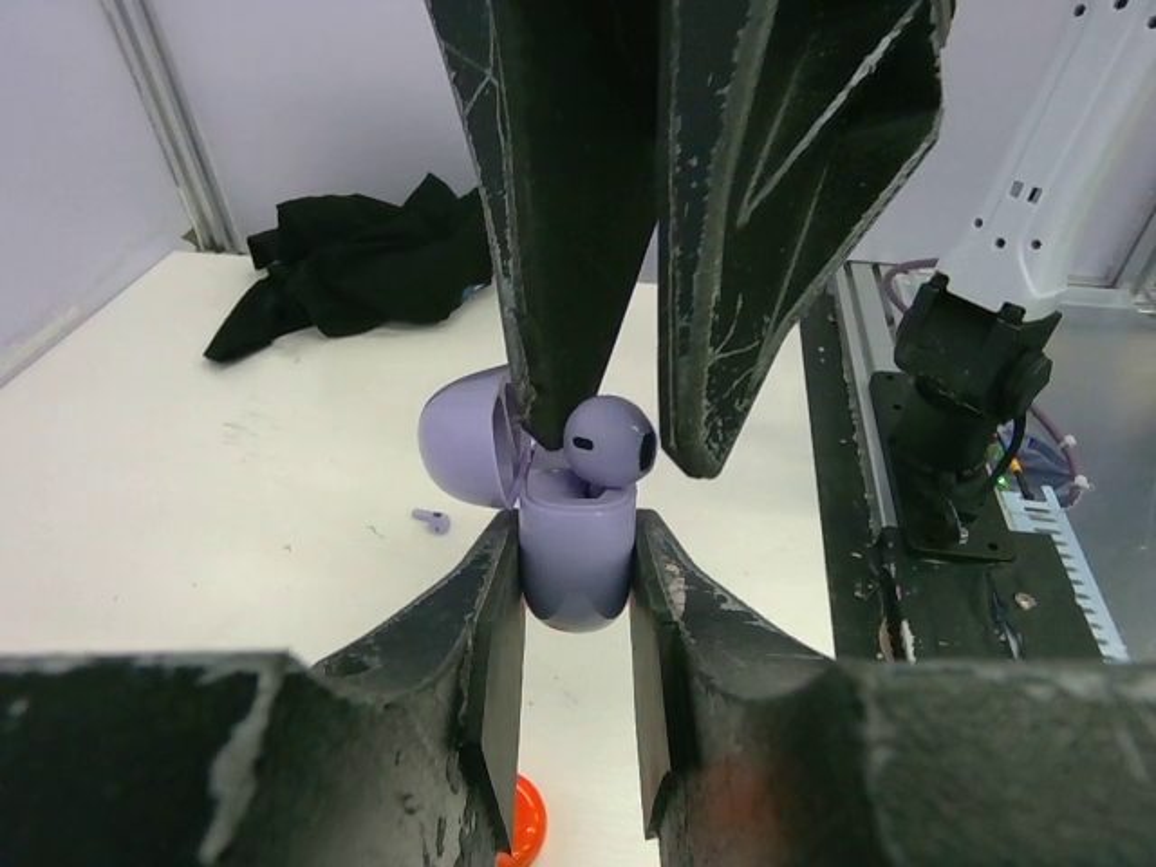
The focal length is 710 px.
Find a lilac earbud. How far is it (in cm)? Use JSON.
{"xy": [611, 443], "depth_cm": 11.1}
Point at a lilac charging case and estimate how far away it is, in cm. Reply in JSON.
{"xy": [575, 537], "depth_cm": 11.2}
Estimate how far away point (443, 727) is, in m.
0.06
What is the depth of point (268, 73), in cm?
72.6
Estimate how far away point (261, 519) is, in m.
0.50
